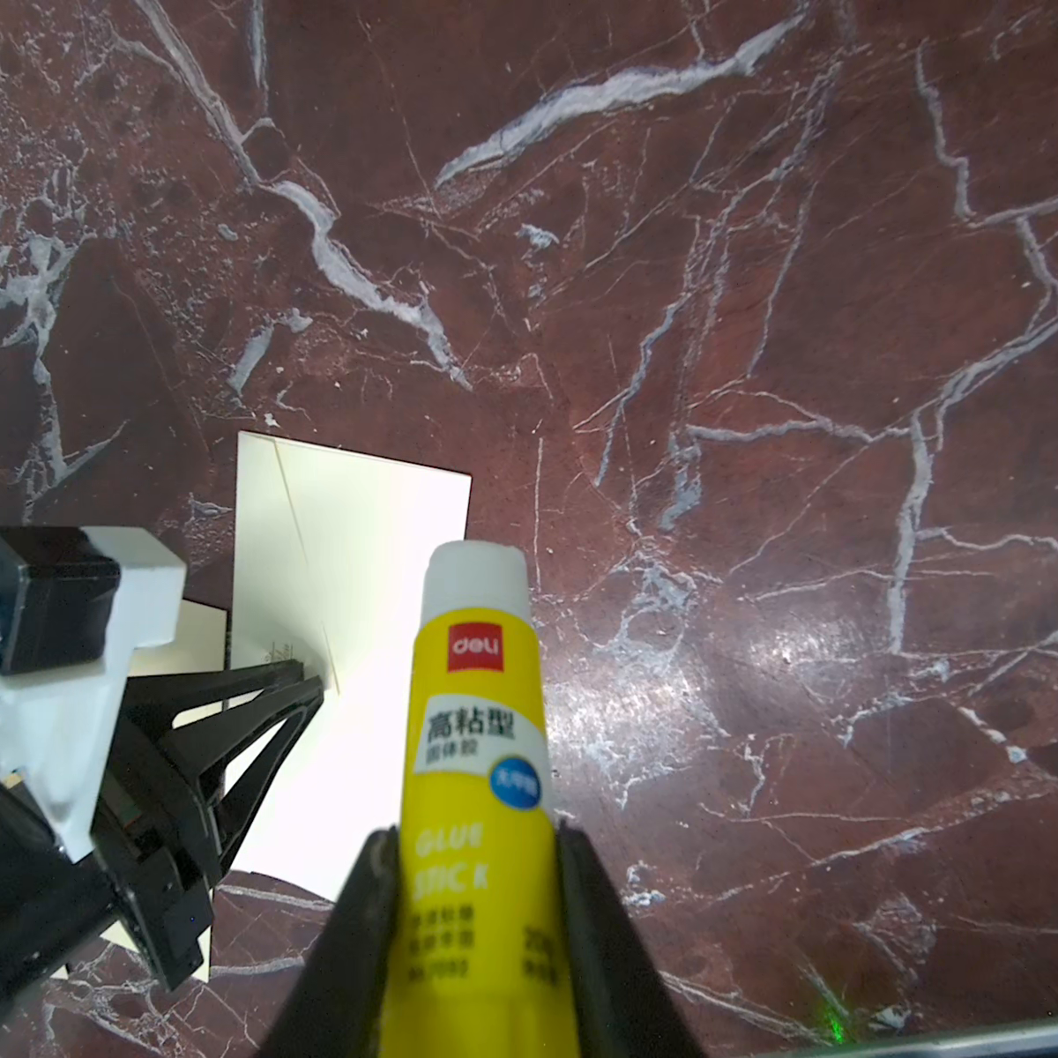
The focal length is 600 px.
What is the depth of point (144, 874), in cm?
18.2
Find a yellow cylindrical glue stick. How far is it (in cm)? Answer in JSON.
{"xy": [478, 964], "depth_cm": 6.9}
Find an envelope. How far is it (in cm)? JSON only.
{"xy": [342, 519], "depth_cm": 27.0}
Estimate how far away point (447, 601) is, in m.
0.11
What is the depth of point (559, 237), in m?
0.23
